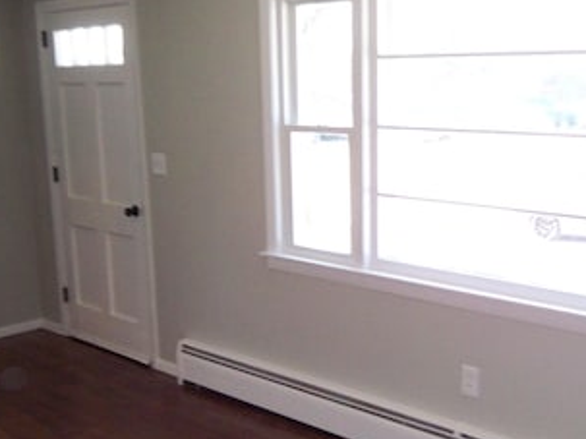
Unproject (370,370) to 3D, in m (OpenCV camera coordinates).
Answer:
(0.36, 0.70, 3.56)

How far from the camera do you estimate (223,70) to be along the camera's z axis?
4.04m

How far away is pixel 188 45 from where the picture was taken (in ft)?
13.8

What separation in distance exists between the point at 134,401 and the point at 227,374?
532 mm

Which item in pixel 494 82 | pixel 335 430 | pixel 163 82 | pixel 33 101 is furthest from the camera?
pixel 33 101

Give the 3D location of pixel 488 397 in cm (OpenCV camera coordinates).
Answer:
(81, 74, 311)

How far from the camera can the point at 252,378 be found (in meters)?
4.06

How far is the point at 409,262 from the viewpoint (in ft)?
11.3

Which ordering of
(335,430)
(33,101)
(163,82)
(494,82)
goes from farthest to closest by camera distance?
1. (33,101)
2. (163,82)
3. (335,430)
4. (494,82)

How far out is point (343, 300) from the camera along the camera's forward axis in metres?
3.65

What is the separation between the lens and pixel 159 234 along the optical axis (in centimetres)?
461

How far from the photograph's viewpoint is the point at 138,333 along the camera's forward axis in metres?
4.87

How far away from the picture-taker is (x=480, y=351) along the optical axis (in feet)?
10.2

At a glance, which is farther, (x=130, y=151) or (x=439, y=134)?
(x=130, y=151)

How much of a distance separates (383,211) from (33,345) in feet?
9.50

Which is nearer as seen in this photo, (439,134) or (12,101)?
(439,134)

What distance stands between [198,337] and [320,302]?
1006 mm

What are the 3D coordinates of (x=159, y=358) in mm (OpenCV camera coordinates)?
(-793, 842, 4746)

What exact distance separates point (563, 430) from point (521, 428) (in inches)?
7.4

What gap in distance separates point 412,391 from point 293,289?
836 millimetres

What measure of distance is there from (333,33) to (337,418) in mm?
1814

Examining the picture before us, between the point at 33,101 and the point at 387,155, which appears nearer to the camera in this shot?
the point at 387,155

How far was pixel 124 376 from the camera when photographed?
4.68 meters
